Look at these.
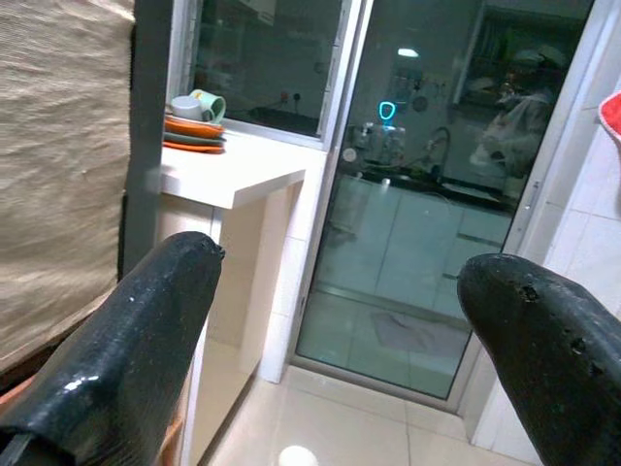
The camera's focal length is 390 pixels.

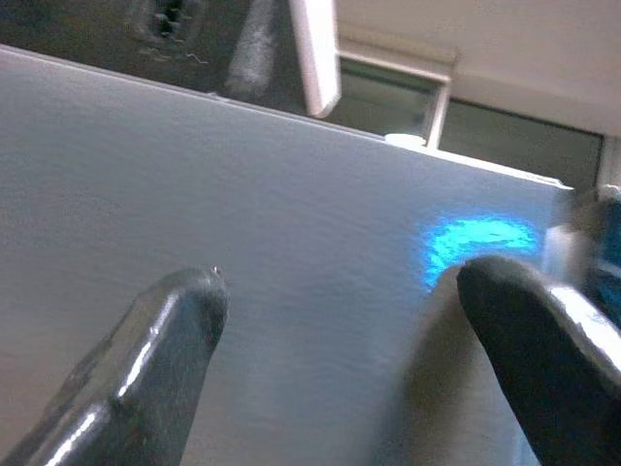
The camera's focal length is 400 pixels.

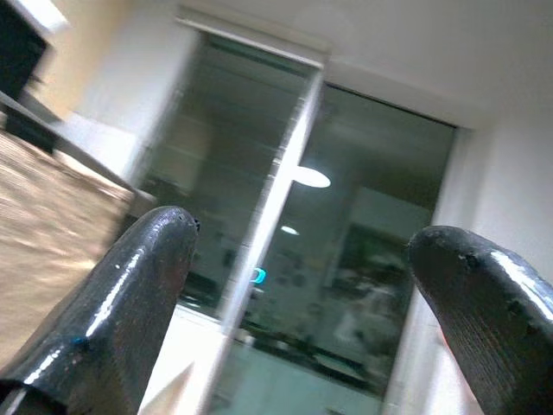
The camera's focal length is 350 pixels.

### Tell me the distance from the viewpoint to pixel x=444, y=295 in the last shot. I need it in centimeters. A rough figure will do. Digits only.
8

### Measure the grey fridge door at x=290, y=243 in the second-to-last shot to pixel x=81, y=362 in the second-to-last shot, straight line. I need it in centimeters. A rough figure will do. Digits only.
6

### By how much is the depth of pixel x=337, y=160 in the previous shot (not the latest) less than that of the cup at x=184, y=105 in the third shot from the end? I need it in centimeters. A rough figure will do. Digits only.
87

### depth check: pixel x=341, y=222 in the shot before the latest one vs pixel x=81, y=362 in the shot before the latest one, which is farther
pixel x=341, y=222 in the shot before the latest one

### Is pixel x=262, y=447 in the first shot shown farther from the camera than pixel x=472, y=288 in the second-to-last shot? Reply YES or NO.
YES

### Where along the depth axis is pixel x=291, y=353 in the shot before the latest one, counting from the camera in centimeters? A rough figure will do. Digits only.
11

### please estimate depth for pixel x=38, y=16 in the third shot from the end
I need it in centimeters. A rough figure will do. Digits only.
32

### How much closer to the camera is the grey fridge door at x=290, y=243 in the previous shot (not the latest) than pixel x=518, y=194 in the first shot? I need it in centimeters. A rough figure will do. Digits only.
103

